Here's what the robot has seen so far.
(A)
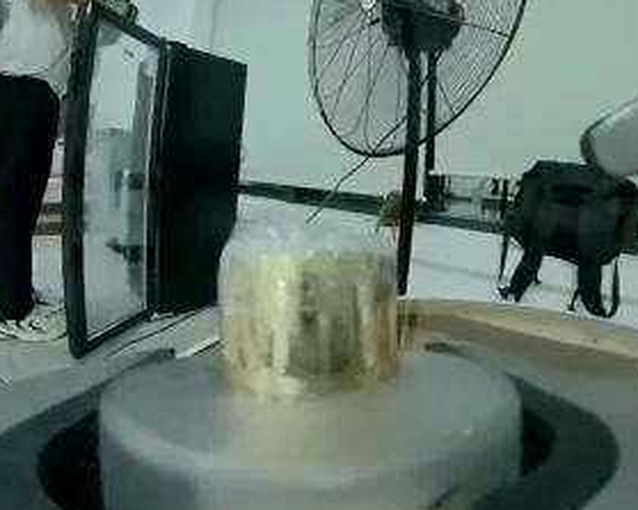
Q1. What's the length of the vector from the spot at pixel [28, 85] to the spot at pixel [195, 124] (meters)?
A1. 0.60 m

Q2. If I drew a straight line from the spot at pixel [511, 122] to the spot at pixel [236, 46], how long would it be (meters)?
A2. 1.90 m

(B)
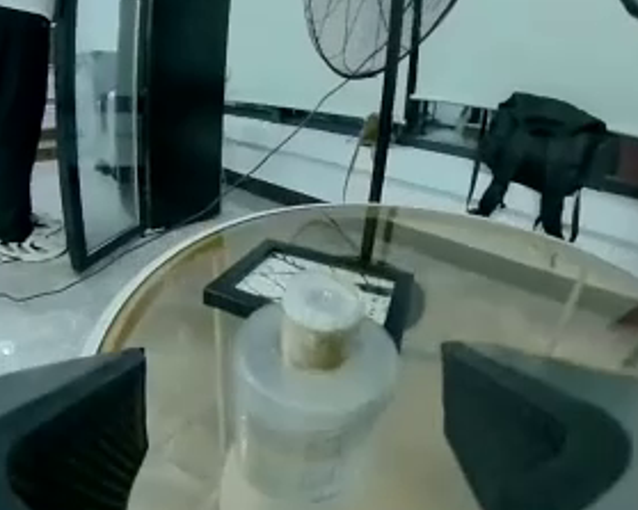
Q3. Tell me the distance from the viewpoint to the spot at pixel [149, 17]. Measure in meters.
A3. 0.93 m

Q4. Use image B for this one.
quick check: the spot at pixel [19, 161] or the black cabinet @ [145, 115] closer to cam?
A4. the spot at pixel [19, 161]

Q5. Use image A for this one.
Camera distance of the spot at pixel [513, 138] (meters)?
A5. 1.29 m

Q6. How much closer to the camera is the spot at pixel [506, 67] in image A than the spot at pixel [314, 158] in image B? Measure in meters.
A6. 0.46 m

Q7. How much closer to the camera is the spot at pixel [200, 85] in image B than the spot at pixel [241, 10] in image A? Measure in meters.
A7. 0.81 m

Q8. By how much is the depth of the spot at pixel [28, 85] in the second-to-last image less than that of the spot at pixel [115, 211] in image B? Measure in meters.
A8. 0.40 m

